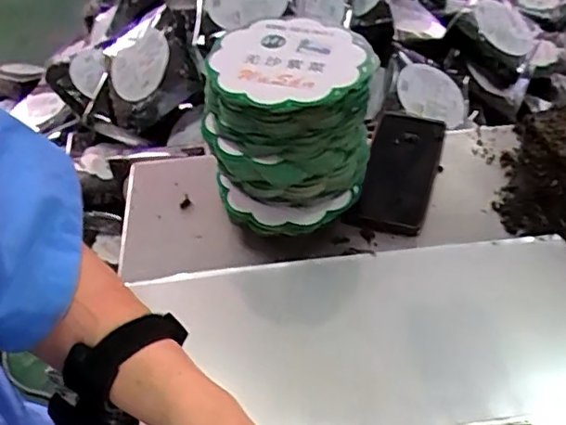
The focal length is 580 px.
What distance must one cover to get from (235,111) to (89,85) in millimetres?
898

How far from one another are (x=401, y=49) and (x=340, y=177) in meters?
0.65

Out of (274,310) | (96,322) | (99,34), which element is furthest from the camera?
(99,34)

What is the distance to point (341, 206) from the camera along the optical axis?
1.798 feet

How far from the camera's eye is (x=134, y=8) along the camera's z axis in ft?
4.54

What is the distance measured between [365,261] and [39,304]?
301 mm

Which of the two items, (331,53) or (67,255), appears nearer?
(67,255)

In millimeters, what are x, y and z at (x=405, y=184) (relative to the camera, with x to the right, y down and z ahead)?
(123, -28, 584)

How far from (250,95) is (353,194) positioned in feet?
0.47

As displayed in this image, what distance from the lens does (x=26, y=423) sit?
438 millimetres

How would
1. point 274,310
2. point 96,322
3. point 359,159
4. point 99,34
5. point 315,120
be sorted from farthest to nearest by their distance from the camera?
point 99,34, point 274,310, point 359,159, point 315,120, point 96,322

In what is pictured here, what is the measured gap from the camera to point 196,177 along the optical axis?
63.6 centimetres

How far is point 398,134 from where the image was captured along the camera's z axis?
642mm

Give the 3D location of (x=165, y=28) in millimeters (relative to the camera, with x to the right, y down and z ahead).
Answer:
(-228, -358, 1137)

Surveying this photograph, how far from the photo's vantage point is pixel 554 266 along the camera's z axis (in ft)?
1.72

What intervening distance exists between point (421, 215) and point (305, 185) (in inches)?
5.38

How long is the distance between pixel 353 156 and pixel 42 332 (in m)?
0.29

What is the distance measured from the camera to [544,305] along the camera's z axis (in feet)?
1.79

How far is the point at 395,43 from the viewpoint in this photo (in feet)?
3.71

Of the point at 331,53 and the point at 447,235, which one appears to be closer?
the point at 331,53

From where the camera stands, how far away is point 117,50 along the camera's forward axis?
3.931ft

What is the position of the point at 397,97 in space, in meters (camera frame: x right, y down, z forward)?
(0.213, -0.213, 1.087)

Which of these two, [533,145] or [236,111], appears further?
[533,145]
